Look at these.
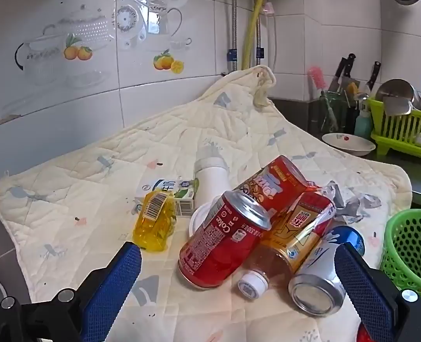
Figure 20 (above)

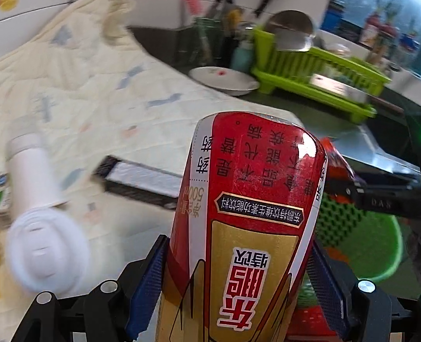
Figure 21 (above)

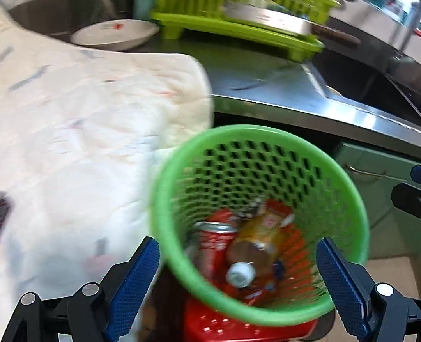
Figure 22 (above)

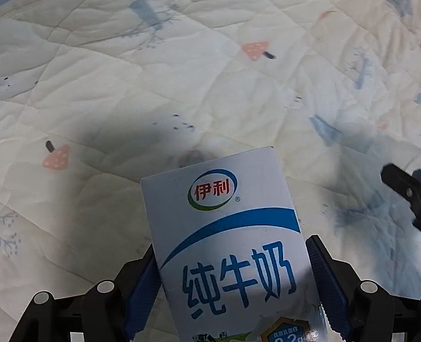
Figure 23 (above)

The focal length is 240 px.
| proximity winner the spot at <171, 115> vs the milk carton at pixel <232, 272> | The milk carton at pixel <232, 272> |
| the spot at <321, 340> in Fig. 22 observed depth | 73.3 cm |
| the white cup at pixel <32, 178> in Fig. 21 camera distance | 19.8 cm |
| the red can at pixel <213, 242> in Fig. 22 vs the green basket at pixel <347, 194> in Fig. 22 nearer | The green basket |
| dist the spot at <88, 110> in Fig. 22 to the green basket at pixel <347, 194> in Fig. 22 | 36.1 cm |
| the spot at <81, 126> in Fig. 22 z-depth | 24.6 cm |
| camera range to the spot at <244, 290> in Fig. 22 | 33.2 cm |
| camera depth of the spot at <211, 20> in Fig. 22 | 43.1 cm |
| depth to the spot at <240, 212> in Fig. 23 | 9.4 cm |
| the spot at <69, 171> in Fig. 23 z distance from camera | 16.5 cm |
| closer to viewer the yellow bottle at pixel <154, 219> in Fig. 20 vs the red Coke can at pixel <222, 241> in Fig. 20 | The red Coke can |
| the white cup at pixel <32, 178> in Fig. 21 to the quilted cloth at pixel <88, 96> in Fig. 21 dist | 27.5 cm |
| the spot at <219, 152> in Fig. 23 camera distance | 19.7 cm |
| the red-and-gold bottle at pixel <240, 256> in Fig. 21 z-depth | 8.3 cm |
